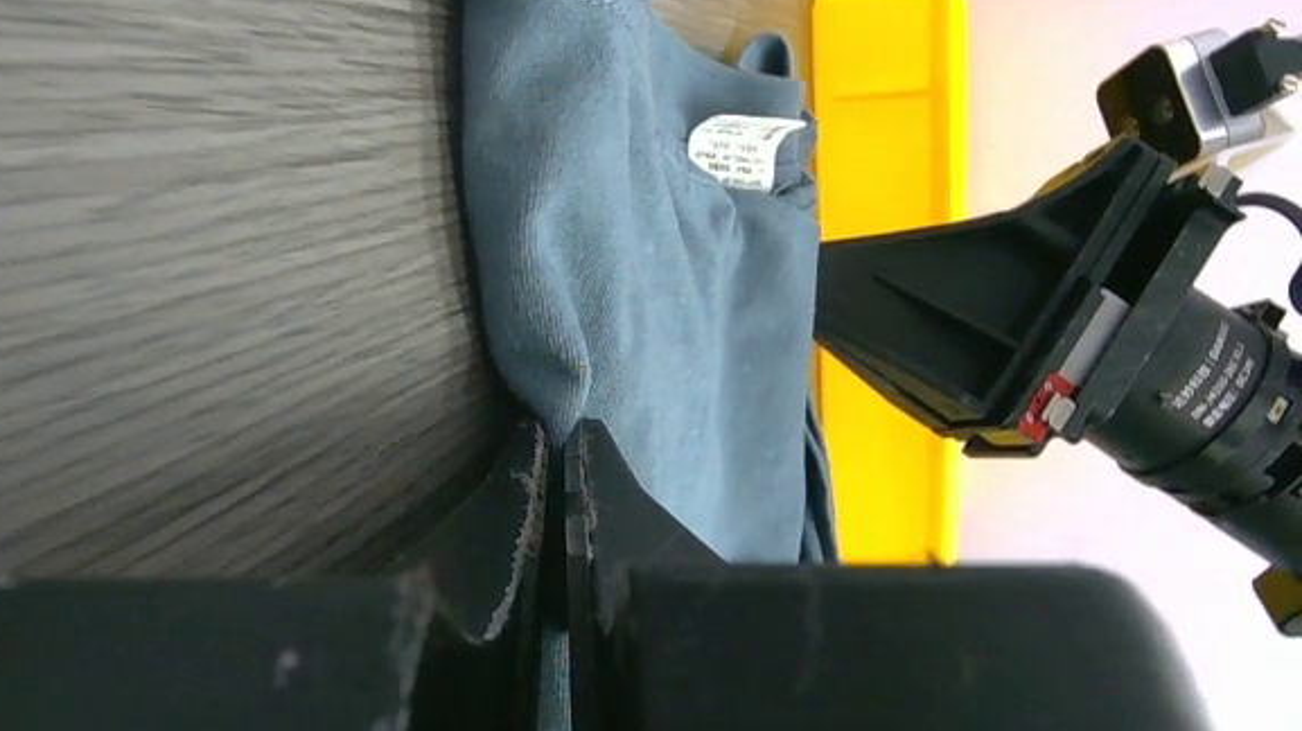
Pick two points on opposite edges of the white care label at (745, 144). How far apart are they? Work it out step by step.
Actual size ≈ 1.9 cm
Edge pixels: (743, 187), (747, 115)
Apparent size = √((747 - 743)² + (187 - 115)²) = 72 px
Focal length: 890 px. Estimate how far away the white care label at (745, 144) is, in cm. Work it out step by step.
Depth = focal length × actual size / apparent size = 890 × 1.9 / 72 = 23.5 cm
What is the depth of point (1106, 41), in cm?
57.2
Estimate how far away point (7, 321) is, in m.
0.069
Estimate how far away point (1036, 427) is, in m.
0.240
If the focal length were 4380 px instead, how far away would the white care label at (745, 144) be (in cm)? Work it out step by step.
Depth = focal length × actual size / apparent size = 4380 × 1.9 / 72 = 115.6 cm
